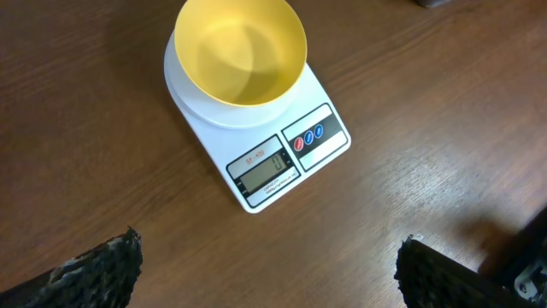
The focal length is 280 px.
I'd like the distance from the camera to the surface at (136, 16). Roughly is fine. 315 millimeters
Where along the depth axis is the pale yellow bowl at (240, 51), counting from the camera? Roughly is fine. 292 millimeters
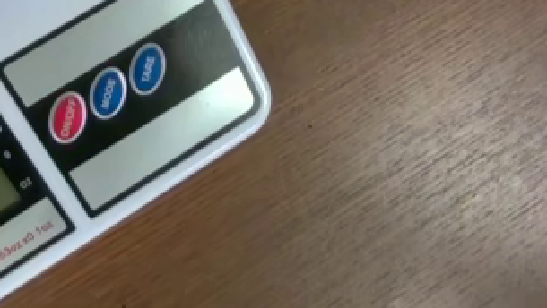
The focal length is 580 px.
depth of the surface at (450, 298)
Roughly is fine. 257 millimeters
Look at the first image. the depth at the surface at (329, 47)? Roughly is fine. 363 millimeters
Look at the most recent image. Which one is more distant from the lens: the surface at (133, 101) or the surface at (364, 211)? the surface at (364, 211)
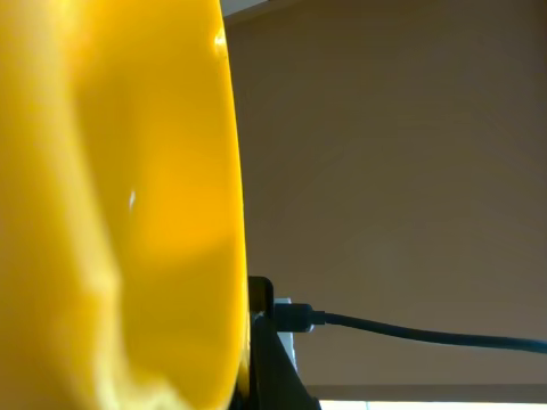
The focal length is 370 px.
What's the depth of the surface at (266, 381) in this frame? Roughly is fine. 62 millimeters
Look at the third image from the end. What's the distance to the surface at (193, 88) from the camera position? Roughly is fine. 275 millimeters
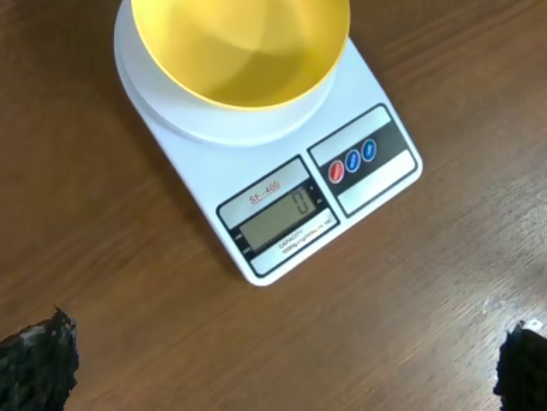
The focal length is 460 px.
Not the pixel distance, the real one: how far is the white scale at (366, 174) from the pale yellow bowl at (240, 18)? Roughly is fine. 134 millimeters
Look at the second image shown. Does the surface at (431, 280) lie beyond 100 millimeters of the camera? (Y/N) Y
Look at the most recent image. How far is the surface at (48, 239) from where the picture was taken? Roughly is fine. 301 millimeters
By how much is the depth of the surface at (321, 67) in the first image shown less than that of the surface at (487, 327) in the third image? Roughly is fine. 358 millimeters
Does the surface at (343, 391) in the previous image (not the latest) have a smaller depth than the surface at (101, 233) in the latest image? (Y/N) N
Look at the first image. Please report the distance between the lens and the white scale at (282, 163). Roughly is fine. 313 millimeters
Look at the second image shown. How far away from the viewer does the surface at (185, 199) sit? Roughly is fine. 206 millimeters
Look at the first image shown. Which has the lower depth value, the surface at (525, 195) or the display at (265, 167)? the display at (265, 167)
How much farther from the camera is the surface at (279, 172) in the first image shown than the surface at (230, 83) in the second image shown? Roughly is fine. 120 millimeters
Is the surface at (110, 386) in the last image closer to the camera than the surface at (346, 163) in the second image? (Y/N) N
